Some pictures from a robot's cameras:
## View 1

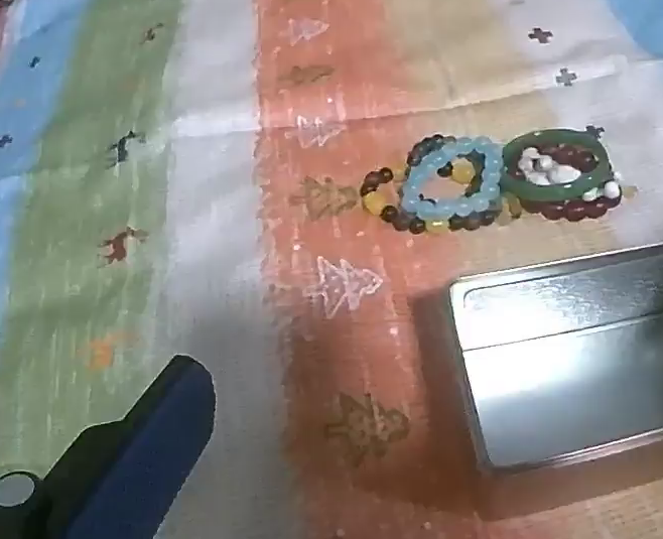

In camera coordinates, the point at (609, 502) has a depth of 0.25 meters.
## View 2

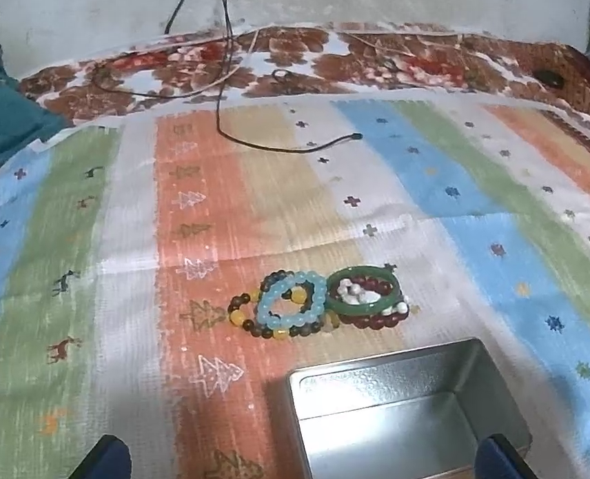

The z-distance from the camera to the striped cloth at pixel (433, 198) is 0.52 meters.
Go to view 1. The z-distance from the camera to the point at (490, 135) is 0.40 meters.
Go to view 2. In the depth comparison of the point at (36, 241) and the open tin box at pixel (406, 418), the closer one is the open tin box at pixel (406, 418).
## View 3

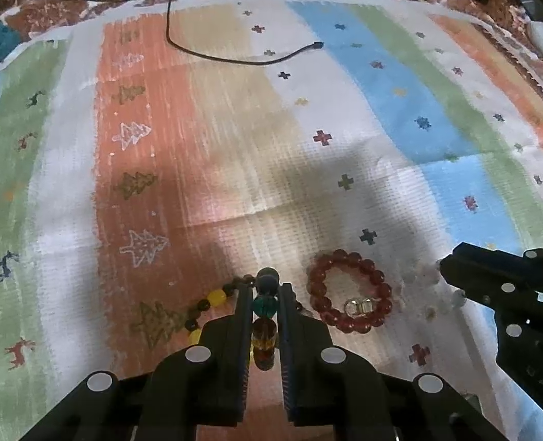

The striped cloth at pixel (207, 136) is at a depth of 0.30 meters.
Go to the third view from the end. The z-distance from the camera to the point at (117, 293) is 0.36 meters.
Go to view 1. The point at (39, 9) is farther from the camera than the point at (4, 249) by 0.18 meters.
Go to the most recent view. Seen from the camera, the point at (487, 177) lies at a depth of 0.32 meters.
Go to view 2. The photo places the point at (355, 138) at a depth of 0.65 meters.
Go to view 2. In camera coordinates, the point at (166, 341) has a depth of 0.34 meters.
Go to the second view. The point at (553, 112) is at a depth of 0.88 meters.
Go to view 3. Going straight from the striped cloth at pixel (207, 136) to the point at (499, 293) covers 0.28 meters.
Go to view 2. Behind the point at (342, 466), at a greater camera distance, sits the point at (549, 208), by 0.28 meters.
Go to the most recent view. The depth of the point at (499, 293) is 0.11 meters.
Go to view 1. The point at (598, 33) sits 0.45 meters from the camera.
